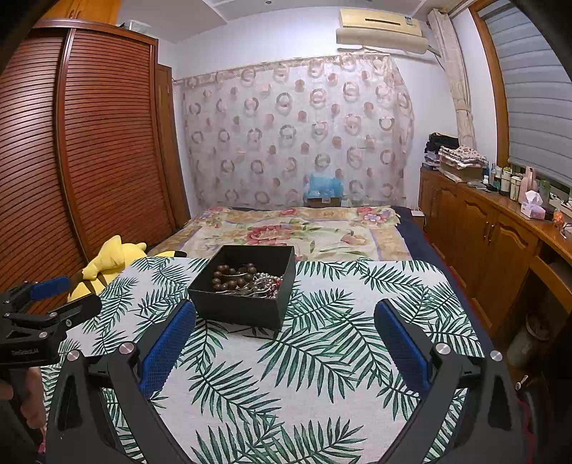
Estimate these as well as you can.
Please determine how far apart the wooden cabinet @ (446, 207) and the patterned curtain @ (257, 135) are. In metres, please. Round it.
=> Looks like 1.83 meters.
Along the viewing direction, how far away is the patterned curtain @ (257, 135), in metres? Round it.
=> That's 1.97 meters.
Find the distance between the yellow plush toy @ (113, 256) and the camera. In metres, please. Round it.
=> Depth: 0.61 meters.
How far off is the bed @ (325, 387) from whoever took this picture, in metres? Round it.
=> Maybe 0.19 meters.
